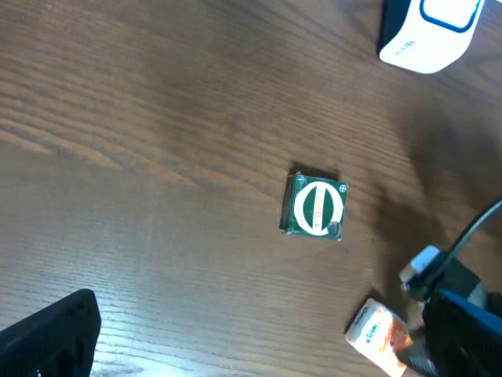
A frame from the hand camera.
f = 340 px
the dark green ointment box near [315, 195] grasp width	7 centimetres
